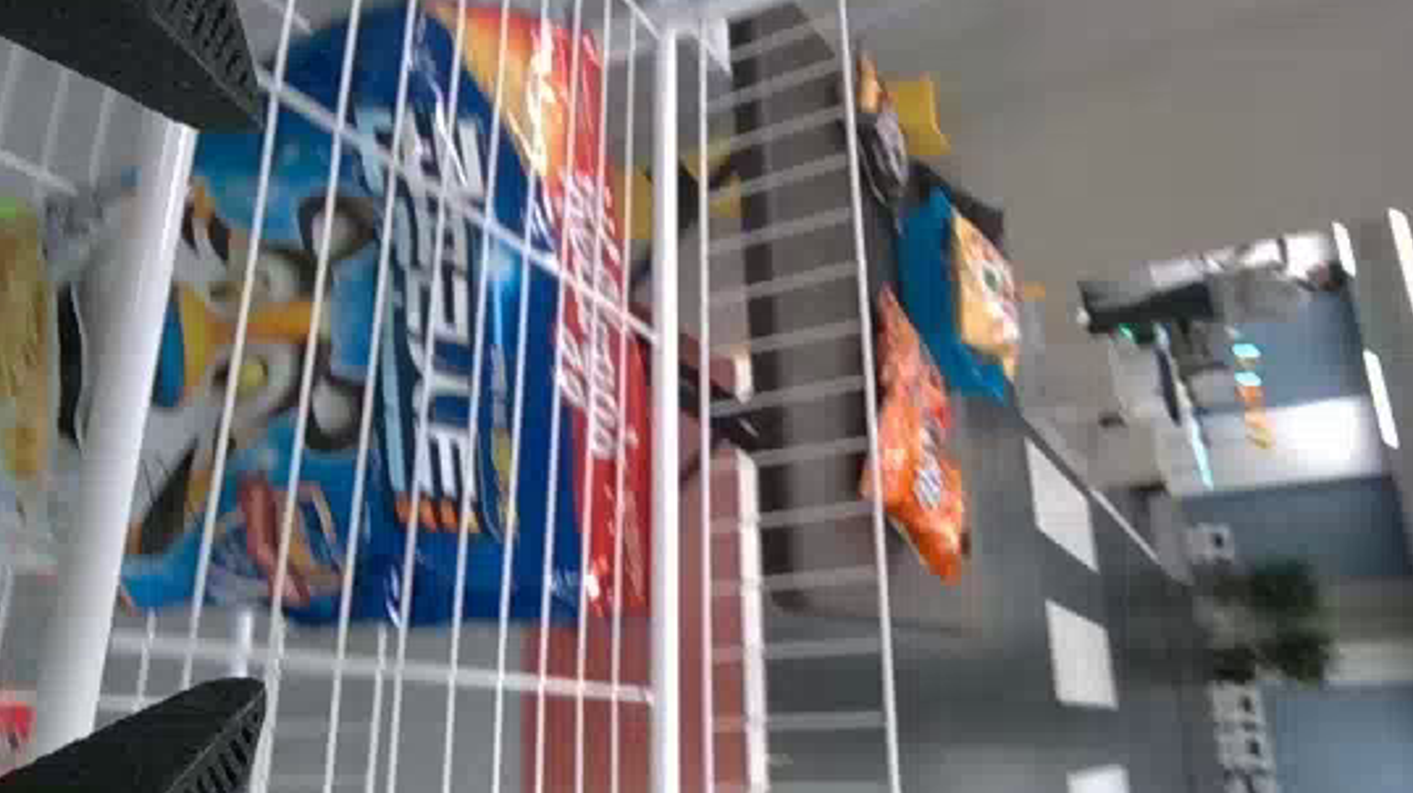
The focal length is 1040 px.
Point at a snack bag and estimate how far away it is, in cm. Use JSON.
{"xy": [920, 479], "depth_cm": 121.8}
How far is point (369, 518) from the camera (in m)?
0.399
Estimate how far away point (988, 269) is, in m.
1.481
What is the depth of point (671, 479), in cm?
46.5
